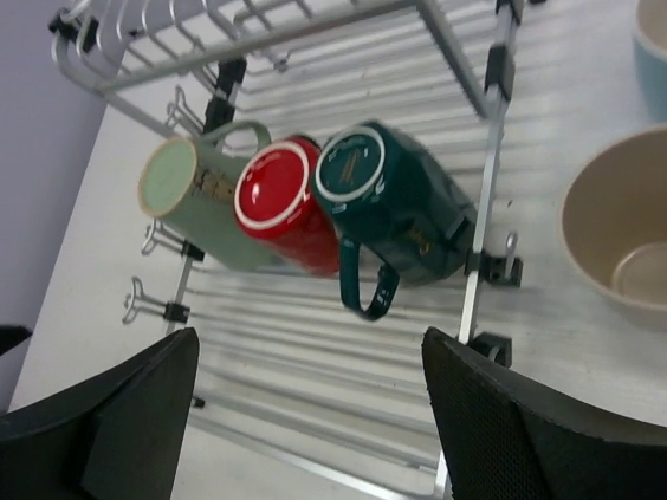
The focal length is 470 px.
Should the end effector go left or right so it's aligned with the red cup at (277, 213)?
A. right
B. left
B
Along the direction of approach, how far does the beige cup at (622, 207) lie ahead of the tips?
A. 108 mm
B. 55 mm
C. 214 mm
A
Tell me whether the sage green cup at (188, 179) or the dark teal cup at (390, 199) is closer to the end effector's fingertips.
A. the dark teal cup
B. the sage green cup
A
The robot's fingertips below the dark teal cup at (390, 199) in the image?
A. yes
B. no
A
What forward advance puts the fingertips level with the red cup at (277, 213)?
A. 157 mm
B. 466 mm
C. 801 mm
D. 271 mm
A
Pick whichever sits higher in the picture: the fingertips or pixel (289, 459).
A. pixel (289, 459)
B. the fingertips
B
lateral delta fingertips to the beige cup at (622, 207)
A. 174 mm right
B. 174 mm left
A
